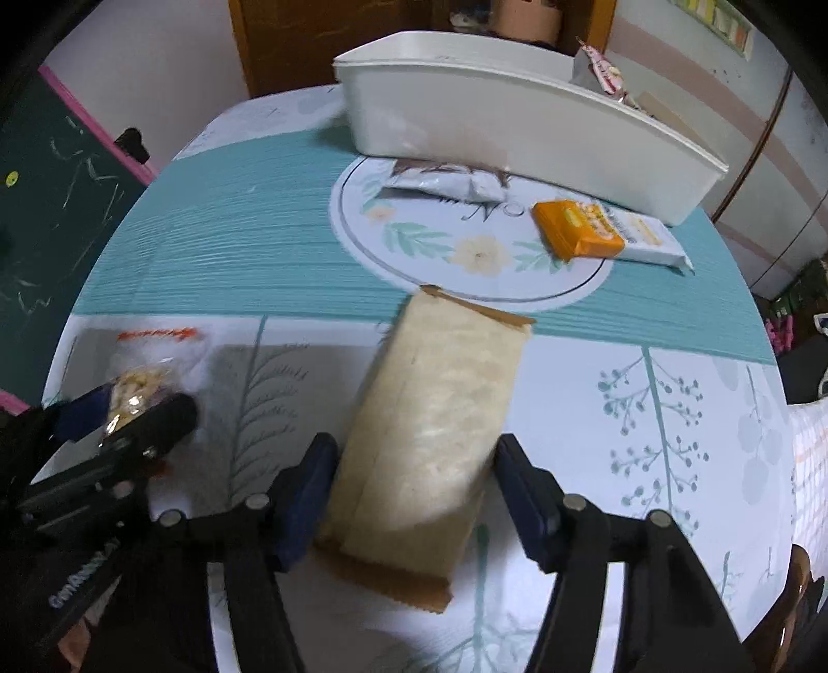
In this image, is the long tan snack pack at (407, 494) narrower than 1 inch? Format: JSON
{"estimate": false}
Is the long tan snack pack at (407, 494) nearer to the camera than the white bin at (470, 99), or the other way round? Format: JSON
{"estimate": "long tan snack pack"}
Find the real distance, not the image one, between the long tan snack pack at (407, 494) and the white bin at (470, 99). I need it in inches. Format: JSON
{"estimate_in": 8.7}
